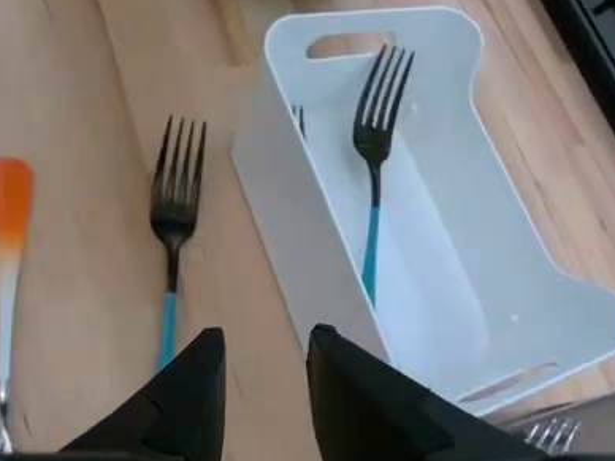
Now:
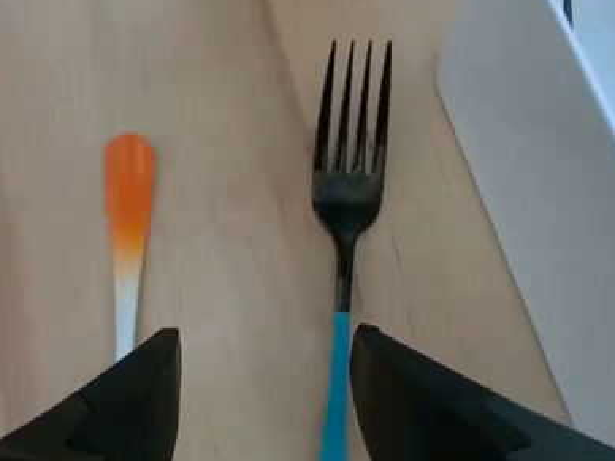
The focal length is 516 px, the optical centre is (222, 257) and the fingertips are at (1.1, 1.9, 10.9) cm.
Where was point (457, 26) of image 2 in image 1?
[246, 119]
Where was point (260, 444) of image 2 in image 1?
[112, 389]
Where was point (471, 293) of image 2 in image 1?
[250, 285]
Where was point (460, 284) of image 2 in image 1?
[244, 279]
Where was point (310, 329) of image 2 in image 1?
[149, 306]
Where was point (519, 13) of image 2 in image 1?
[277, 124]
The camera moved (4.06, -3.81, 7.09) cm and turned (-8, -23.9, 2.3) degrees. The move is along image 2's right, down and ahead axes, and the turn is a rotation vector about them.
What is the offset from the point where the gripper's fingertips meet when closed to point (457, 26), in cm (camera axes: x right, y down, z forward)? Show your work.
Match in image 1: (246, 119)
Lens distortion: small, but the parallax is too slight for a reliable depth
Depth ≈ 17.0 cm
Right of the camera = (x - centre x) · depth / focal length = (457 - 222) · 17.0 / 516 = 7.7 cm
Down from the camera = (y - centre y) · depth / focal length = (26 - 257) · 17.0 / 516 = -7.6 cm
Offset = (right, down, depth) - fingertips = (7.7, -7.6, 17.0) - (1.1, 1.9, 10.9) = (6.6, -9.5, 6.1) cm
Between the fingers? no
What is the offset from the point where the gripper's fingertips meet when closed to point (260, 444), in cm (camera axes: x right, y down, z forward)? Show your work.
Match in image 1: (112, 389)
Lens distortion: small
With the camera's turn undone = (112, 389) rotated by (8, 23.9, -2.3) degrees = (335, 313)
Disparity in y = 313 - 444 = -131 px
Pixels from centre = 313 - 257 = 56 px
Depth = (focal length · move down - pixels from centre · move ahead) / disparity = (516 · (-3.81) - 56 · 7.09) / (-131) = (-1965.96 - 397.04) / (-131) = -2363 / (-131) = 18.0 cm
Right of the camera = (x - centre x) · depth / focal length = (260 - 222) · 18.0 / 516 = 1.3 cm
Down from the camera = (y - centre y) · depth / focal length = (444 - 257) · 18.0 / 516 = 6.5 cm
Offset = (right, down, depth) - fingertips = (1.3, 6.5, 18.0) - (1.1, 1.9, 10.9) = (0.2, 4.6, 7.1) cm
Between the fingers? no
